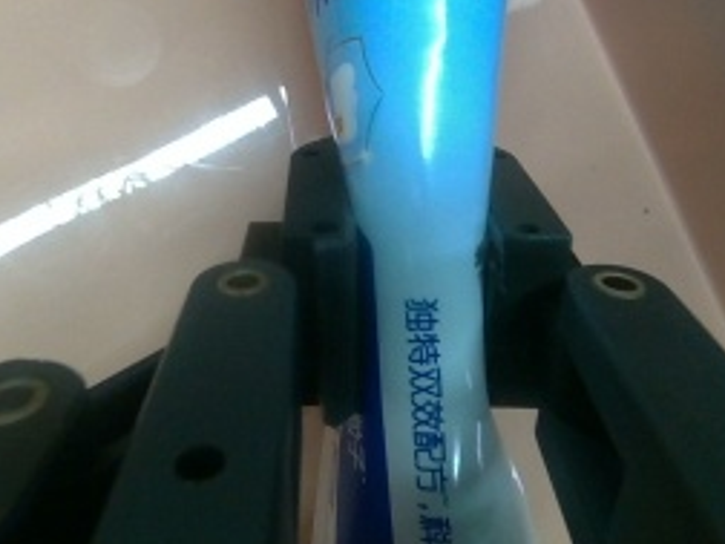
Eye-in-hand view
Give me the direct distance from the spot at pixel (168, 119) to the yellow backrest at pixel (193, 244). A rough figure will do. not in frame
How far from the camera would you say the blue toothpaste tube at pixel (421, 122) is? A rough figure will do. around 9 centimetres
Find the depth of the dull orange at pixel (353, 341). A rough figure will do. not in this picture
